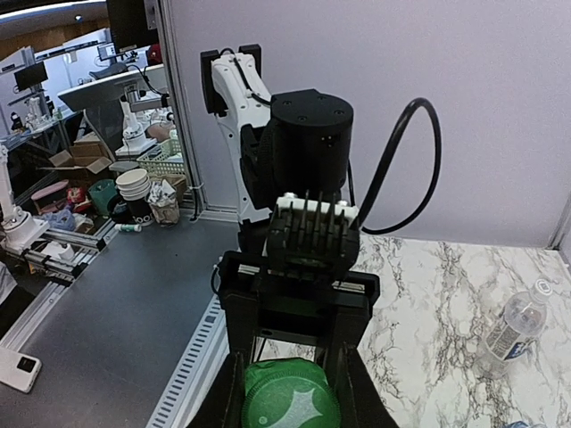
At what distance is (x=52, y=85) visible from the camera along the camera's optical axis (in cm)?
256.3

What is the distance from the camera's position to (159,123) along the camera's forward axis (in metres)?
1.181

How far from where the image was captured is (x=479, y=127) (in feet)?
1.808

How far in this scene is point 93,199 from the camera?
219.2cm

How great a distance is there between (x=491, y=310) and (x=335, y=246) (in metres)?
0.571

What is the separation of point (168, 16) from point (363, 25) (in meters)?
0.426

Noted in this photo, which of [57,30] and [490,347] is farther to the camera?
[57,30]

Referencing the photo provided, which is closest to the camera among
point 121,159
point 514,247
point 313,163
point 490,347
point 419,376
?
point 313,163

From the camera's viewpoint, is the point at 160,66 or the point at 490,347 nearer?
the point at 490,347

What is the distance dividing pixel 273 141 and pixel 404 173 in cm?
53.5

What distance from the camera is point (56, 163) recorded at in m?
2.401

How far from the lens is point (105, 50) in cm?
310.9

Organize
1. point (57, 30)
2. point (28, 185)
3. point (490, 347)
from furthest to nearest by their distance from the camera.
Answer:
point (57, 30)
point (28, 185)
point (490, 347)

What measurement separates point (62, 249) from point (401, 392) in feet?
2.867

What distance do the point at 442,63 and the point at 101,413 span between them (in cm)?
88.9

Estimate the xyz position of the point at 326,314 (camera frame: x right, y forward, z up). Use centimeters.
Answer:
(2.9, 17.1, -6.0)

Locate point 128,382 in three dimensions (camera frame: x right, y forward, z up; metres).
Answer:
(-0.253, 0.426, -0.291)

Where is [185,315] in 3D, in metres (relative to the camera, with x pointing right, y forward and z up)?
(-0.178, 0.551, -0.199)

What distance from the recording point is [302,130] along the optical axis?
18.6cm

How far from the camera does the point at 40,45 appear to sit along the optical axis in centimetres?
357.3

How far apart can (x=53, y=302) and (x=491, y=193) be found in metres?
1.077

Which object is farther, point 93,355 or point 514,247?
point 514,247

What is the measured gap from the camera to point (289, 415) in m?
0.074
